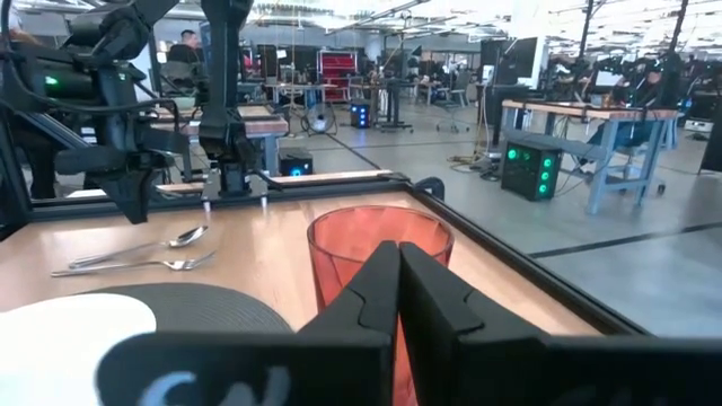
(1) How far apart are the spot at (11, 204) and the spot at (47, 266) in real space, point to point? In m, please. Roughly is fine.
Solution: 0.24m
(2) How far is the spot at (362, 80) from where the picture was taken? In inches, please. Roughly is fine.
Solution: 189in
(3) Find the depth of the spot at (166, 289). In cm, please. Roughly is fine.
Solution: 49cm
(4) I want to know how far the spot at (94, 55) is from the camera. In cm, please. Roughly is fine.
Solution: 45cm
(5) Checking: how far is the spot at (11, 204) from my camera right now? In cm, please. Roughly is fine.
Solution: 67cm
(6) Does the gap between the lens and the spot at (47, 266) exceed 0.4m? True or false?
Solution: true
